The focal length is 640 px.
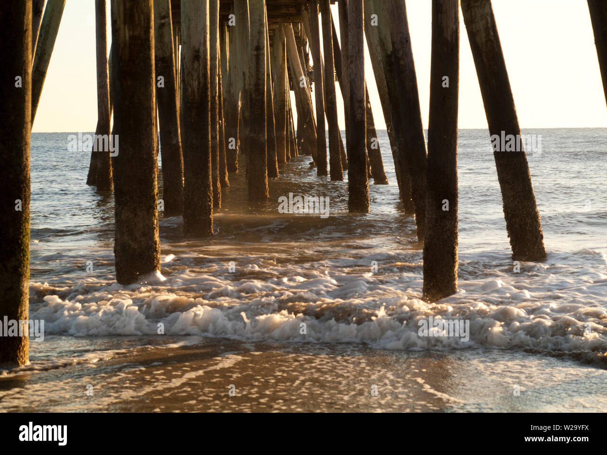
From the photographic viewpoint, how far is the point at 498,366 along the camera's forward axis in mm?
3798

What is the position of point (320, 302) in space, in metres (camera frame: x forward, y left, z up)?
(5.21, -0.13, -0.61)

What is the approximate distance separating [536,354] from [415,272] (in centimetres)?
251

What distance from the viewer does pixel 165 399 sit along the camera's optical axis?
324 centimetres

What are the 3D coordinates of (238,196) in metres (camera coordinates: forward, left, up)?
(13.37, 1.35, 0.65)

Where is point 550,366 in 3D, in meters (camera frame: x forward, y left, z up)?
(3.82, -1.47, -0.82)

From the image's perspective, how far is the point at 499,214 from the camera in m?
12.3

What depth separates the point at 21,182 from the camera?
133 inches

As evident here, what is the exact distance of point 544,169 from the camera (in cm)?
2512

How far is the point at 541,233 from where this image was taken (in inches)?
253

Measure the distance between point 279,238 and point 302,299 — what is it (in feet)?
11.8

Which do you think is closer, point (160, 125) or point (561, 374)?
point (561, 374)

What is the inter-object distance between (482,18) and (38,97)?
19.7 ft

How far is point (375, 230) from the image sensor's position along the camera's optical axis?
9.41 m

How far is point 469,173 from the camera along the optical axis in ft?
78.8

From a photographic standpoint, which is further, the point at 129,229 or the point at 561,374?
the point at 129,229

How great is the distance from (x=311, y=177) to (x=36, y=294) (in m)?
13.3

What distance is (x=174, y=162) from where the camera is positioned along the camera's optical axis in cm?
850

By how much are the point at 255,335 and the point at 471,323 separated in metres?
1.54

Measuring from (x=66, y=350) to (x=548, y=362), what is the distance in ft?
9.96
